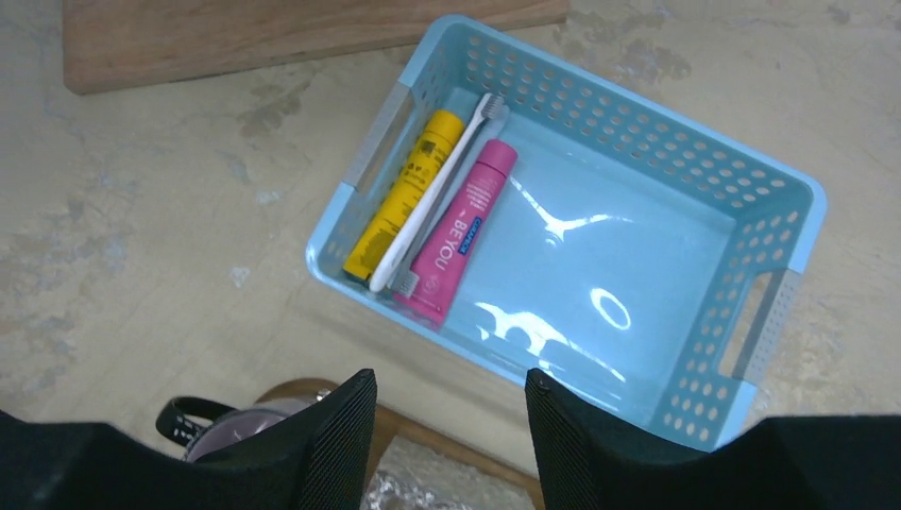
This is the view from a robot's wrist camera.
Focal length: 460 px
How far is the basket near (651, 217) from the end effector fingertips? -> 29.8 cm
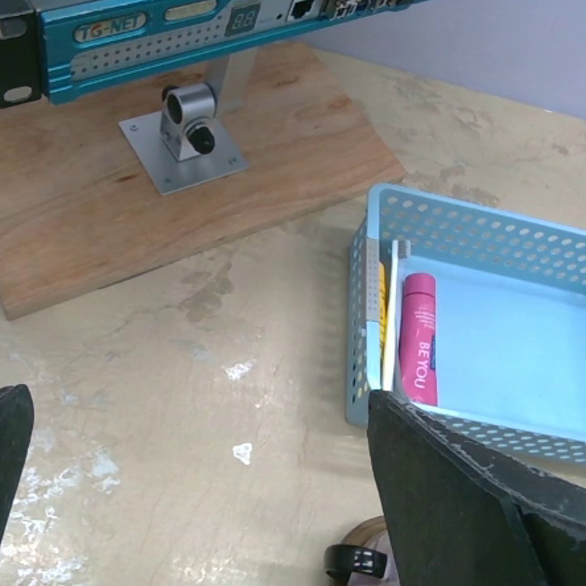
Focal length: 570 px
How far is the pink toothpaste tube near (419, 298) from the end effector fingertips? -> 42.1 cm
